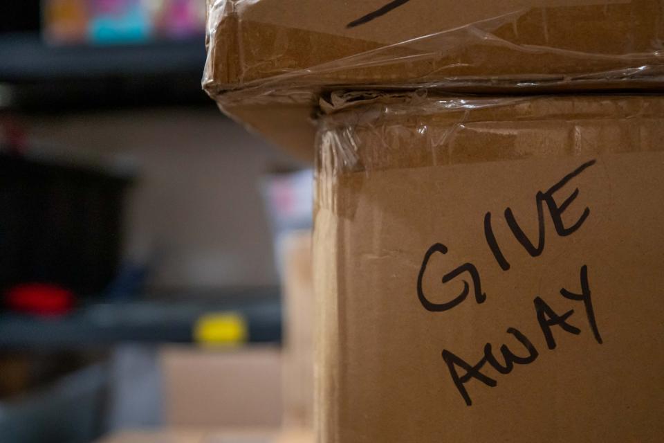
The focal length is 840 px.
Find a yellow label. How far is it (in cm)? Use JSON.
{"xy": [220, 329], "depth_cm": 147.5}
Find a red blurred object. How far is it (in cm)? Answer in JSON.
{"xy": [40, 299], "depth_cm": 157.3}
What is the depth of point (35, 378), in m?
1.63
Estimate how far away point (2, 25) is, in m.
1.86
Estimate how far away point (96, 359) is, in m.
1.77
